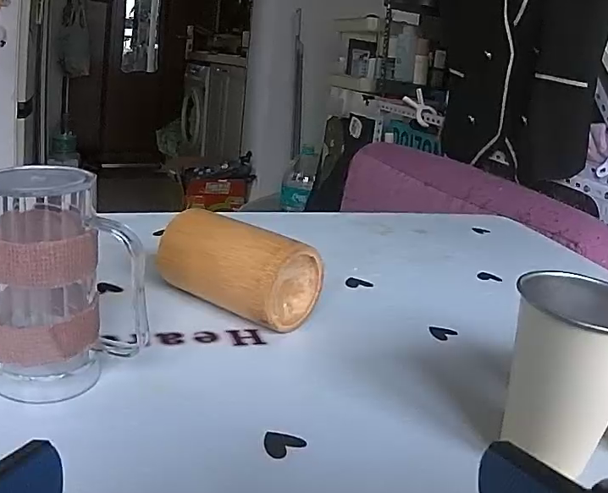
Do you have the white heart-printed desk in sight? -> yes
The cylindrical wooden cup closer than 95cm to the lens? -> yes
